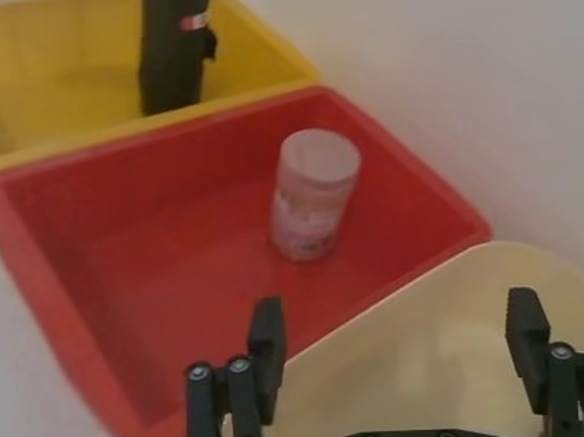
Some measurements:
> The pink-lidded jar less wide than 10 cm? Reply YES or NO.
YES
> Give the true size of the pink-lidded jar along its longest axis. Give it in cm. Just the number.
8.8
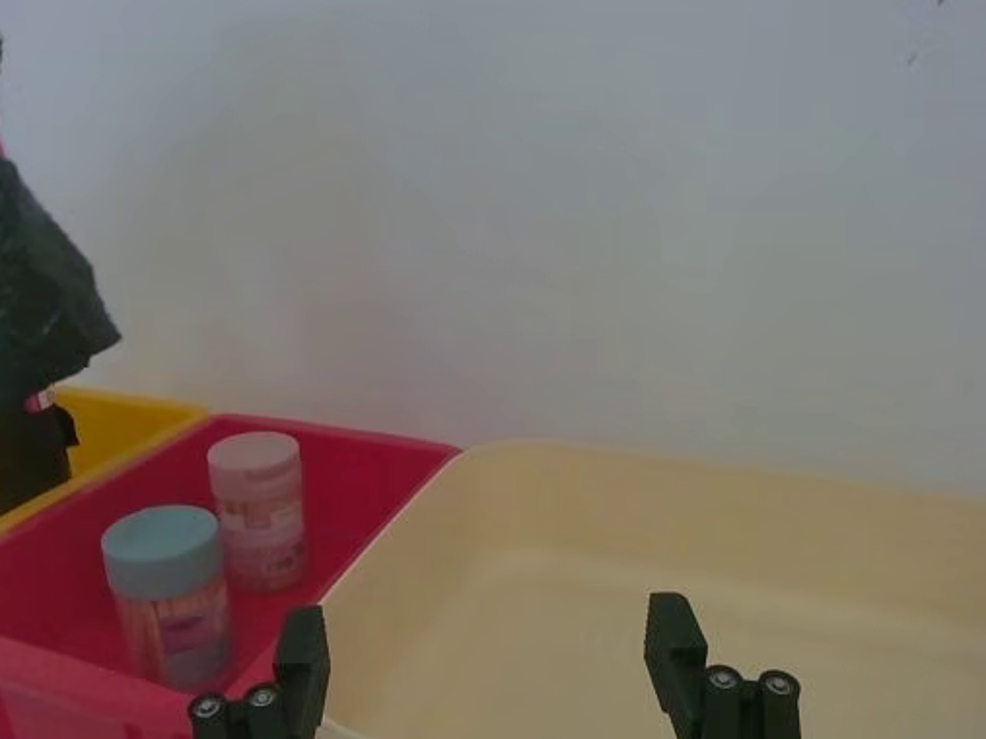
> The lid near (x=160, y=553) less wide than 3 cm? Reply YES or NO.
NO
